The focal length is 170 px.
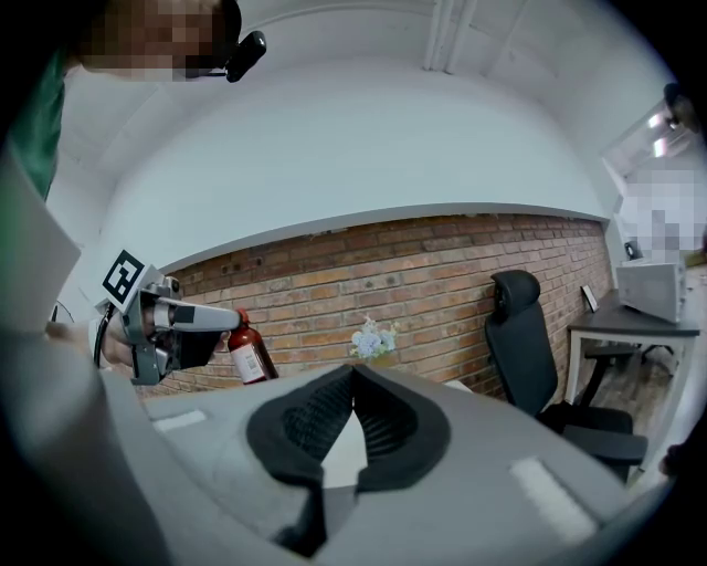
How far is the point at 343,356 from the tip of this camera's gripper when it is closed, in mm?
551

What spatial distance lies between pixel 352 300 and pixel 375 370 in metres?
0.533

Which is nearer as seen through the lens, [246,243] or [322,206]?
[322,206]

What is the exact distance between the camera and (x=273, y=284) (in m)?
0.650

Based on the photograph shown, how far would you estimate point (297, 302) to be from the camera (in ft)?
2.093

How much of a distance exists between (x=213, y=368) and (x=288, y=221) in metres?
0.782

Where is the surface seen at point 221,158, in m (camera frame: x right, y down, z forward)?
(-0.690, -0.641, 0.601)

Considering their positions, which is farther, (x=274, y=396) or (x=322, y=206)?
(x=322, y=206)

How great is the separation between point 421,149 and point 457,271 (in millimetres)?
535

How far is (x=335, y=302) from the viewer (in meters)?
0.633

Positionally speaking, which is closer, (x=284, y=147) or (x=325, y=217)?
(x=325, y=217)

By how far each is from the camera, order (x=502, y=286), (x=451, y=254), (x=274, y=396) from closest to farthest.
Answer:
(x=274, y=396), (x=502, y=286), (x=451, y=254)

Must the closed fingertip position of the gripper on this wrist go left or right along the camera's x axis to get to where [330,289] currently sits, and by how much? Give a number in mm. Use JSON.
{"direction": "left", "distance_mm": 87}

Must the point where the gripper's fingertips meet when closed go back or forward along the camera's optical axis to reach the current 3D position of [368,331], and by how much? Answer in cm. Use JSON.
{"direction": "forward", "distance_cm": 38.9}

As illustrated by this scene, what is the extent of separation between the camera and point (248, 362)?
0.169 metres

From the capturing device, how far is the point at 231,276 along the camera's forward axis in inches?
26.06

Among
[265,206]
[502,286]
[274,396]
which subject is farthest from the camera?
[265,206]

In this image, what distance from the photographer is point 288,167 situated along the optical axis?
1.852 ft

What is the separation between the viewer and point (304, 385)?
2.89 inches

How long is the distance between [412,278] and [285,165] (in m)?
0.690

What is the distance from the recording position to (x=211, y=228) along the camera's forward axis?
1.793 ft

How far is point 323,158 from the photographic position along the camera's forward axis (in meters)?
0.564

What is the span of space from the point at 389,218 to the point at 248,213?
540mm

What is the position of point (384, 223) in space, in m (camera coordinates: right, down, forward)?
(0.125, -0.244, 0.664)

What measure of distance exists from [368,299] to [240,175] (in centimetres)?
77.7

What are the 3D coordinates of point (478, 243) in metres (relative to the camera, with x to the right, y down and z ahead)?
(0.562, -0.176, 0.644)

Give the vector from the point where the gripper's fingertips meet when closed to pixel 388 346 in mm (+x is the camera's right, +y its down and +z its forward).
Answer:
(106, 137, 363)
